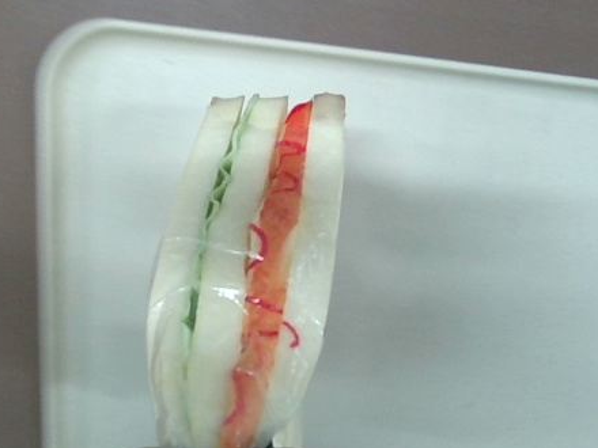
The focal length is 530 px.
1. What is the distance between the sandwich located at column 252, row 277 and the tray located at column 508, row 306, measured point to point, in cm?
19.7cm
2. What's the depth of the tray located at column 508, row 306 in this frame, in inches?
10.9in
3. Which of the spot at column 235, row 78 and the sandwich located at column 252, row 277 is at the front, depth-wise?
The sandwich located at column 252, row 277
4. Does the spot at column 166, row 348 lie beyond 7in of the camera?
No
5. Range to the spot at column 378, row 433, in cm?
29.3cm
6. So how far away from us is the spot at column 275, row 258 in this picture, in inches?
4.9in
